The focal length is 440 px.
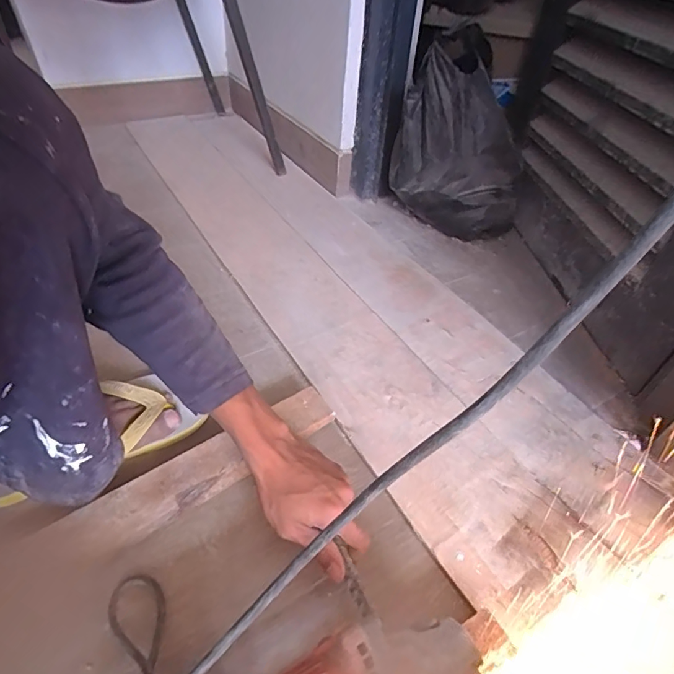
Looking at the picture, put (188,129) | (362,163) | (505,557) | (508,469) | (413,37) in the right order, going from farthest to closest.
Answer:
(188,129), (362,163), (413,37), (508,469), (505,557)

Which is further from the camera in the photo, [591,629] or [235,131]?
[235,131]

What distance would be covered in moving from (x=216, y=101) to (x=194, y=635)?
1326mm

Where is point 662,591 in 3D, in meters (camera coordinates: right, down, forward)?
(0.290, 0.227, 0.394)

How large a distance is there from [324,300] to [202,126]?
83.5cm

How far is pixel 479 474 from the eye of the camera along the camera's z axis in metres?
0.487

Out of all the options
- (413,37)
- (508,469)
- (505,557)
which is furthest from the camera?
(413,37)

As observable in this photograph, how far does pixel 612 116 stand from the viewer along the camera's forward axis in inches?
26.53

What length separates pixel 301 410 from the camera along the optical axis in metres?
0.503

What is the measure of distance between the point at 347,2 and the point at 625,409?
74.6 centimetres

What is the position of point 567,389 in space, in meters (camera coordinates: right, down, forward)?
(0.310, 0.070, 0.594)

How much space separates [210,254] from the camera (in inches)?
30.67

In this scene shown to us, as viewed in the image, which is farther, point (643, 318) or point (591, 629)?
point (643, 318)

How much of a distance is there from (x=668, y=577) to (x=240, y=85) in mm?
1368

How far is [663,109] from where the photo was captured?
60.9 centimetres

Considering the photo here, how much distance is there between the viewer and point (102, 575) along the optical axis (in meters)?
0.398

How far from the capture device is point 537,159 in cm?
86.2

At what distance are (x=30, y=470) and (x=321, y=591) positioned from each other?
26.4 cm

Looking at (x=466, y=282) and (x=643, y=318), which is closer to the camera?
(x=643, y=318)

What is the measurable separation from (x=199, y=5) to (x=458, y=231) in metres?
0.858

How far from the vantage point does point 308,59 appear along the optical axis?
860mm

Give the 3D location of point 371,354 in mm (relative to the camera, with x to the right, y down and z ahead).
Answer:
(48, 24, 613)

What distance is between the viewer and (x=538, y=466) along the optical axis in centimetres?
50.1
